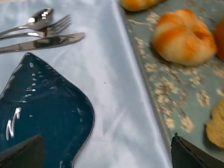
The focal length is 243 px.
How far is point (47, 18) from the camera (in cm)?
42.5
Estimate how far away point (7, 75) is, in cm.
40.6
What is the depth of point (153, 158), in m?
0.372
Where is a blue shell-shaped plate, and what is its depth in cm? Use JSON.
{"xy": [38, 120], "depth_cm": 37.0}
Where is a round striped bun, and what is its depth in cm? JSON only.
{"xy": [184, 36], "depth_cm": 38.6}
